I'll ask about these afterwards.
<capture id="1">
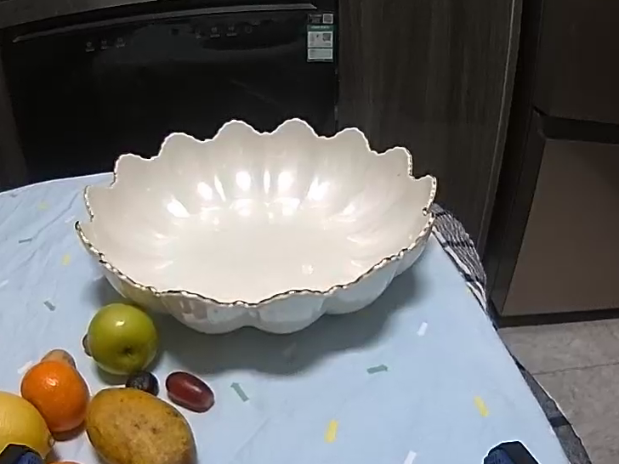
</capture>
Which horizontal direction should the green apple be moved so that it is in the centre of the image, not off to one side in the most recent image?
right

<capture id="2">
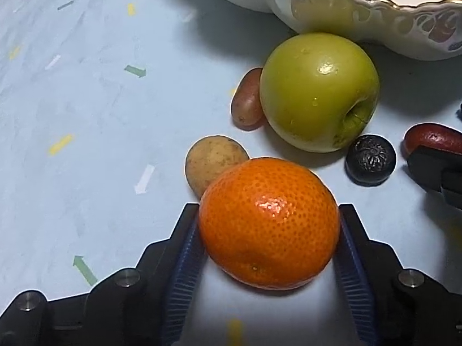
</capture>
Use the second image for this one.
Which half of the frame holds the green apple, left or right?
right

